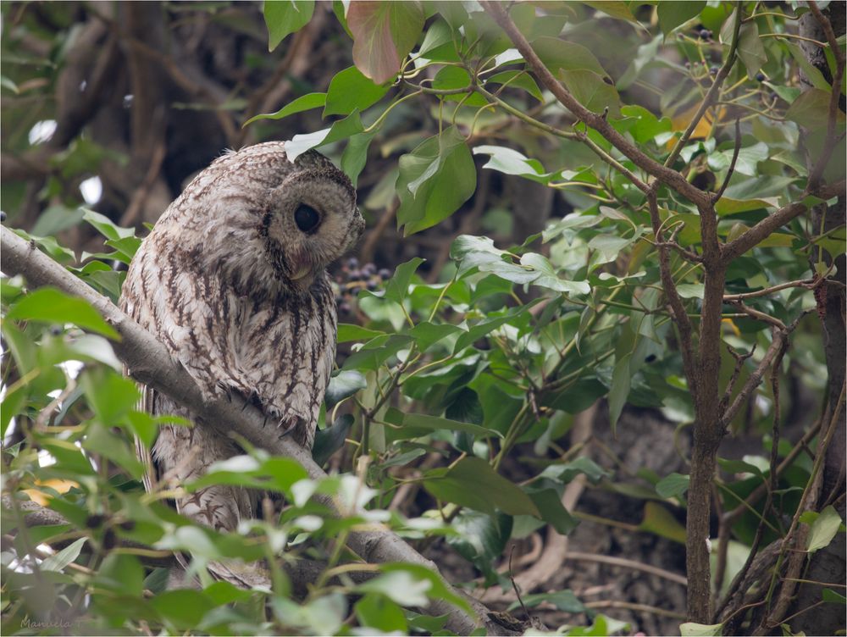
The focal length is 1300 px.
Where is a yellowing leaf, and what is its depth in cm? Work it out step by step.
Position in the image: (701, 124)
Endpoints: (671, 130), (725, 113)
Size in the image = sqrt((725 - 671)**2 + (130 - 113)**2) = 57 px
True size ~ 5.8 cm
Distance from the camera = focal length * true size / size in the image = 1300 * 5.8 / 57 = 132.3 cm
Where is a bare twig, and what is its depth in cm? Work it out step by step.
Position in the image: (672, 289)
Endpoints: (654, 182), (694, 402)
Size in the image = sqrt((694 - 654)**2 + (402 - 182)**2) = 224 px
True size ~ 16.8 cm
Distance from the camera = focal length * true size / size in the image = 1300 * 16.8 / 224 = 97.5 cm
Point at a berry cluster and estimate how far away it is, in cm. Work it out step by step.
Position in the image: (357, 281)
Endpoints: (335, 297), (384, 268)
Size in the image = sqrt((384 - 335)**2 + (297 - 268)**2) = 57 px
True size ~ 5.9 cm
Distance from the camera = focal length * true size / size in the image = 1300 * 5.9 / 57 = 134.6 cm
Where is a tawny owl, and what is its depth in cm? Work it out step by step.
Position in the image: (243, 301)
Endpoints: (202, 522), (277, 142)
Size in the image = sqrt((277 - 202)**2 + (522 - 142)**2) = 387 px
True size ~ 33.6 cm
Distance from the camera = focal length * true size / size in the image = 1300 * 33.6 / 387 = 112.9 cm
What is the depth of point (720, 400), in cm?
101.9
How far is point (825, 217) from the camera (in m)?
1.067
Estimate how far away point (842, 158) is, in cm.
102.6
